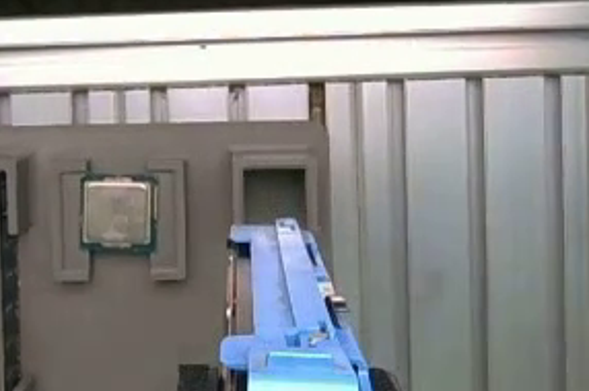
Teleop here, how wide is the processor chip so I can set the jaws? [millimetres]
roughly 35 millimeters
